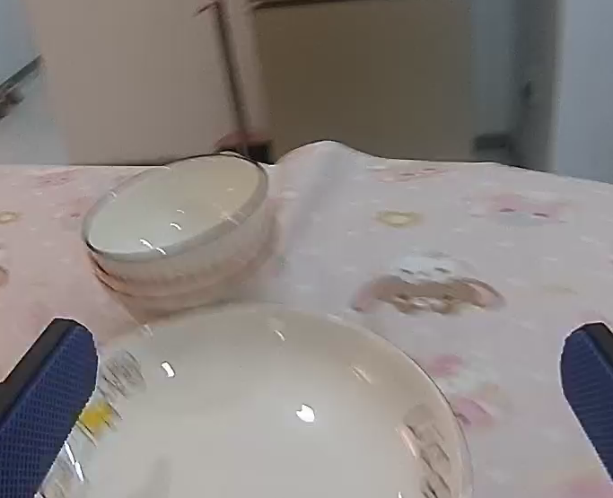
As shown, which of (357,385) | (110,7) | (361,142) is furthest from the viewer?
(110,7)

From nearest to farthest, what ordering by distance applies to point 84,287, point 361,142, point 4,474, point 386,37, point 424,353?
point 4,474
point 424,353
point 84,287
point 386,37
point 361,142

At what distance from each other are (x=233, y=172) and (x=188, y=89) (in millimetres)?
1558

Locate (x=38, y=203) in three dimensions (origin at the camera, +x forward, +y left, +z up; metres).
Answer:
(0.522, 0.277, 0.039)

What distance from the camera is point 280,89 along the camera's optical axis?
1281 millimetres

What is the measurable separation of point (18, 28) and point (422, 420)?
390.7 cm

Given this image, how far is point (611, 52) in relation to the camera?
1206 millimetres

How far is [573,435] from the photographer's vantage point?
0.260 meters

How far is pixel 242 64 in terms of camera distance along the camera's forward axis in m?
1.517

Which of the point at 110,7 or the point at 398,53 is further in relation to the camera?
the point at 110,7

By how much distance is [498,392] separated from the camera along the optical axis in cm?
29.3

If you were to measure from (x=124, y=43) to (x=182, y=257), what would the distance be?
5.505ft

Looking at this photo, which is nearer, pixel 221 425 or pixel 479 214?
pixel 221 425

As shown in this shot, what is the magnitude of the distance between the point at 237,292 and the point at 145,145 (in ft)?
5.834

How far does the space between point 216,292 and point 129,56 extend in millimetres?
1678

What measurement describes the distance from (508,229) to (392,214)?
0.094 meters

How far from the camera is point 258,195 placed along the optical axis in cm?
31.3

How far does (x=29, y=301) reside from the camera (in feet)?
1.301

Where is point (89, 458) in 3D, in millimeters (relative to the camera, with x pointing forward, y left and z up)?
(253, 110, -110)

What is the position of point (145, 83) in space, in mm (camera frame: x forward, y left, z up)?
(1791, 561, 561)

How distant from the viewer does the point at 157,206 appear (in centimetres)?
35.5

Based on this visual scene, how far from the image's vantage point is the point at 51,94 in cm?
186.2

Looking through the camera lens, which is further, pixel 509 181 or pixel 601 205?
pixel 509 181
